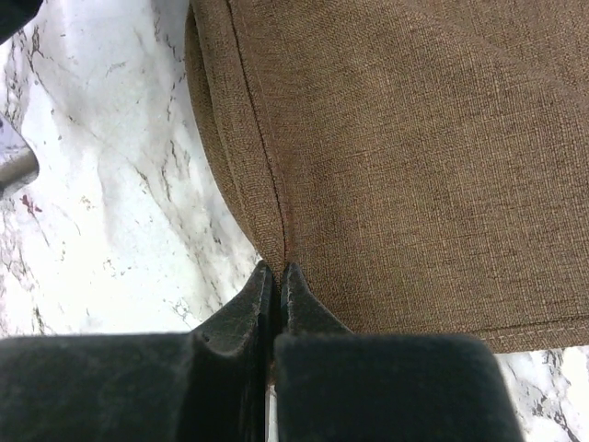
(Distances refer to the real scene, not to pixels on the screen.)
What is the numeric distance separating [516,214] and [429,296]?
46 mm

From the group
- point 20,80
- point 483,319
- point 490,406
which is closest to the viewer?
point 490,406

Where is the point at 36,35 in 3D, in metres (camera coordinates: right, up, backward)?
(-0.141, 0.102, -0.193)

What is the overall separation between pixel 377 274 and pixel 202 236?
8.4 centimetres

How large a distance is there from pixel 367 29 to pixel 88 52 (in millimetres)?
144

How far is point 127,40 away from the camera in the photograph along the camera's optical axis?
0.600 ft

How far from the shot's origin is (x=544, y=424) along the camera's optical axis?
14.6 cm

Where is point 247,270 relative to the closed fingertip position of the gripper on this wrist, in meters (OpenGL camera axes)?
(-0.018, -0.002, -0.020)

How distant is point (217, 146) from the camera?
156mm

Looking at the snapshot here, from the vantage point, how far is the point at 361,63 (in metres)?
0.151

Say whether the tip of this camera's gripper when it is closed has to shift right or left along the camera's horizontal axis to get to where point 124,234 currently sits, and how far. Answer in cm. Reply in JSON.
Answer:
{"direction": "left", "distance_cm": 8.1}

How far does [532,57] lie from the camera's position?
13.9cm

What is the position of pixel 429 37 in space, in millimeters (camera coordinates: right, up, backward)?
(53, 74, -142)

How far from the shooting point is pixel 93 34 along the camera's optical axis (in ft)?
0.612

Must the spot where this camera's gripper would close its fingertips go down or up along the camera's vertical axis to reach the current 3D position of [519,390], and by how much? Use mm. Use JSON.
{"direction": "down", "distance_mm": 50}

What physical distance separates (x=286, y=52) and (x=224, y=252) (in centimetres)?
9.5

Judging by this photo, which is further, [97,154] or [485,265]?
[97,154]

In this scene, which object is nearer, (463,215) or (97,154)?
(463,215)

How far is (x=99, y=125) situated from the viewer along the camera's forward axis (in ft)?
0.606

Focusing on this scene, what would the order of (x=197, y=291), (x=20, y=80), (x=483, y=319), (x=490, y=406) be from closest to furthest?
1. (x=490, y=406)
2. (x=483, y=319)
3. (x=197, y=291)
4. (x=20, y=80)

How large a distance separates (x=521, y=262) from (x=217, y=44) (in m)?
0.151

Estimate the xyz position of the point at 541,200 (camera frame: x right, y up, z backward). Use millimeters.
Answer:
(94, 9, -137)

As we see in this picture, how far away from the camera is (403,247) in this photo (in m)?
0.146

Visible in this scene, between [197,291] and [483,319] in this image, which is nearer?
[483,319]

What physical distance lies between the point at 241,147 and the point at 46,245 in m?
0.126

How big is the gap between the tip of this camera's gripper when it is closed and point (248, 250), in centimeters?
2.7

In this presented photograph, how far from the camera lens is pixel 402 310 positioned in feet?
0.476
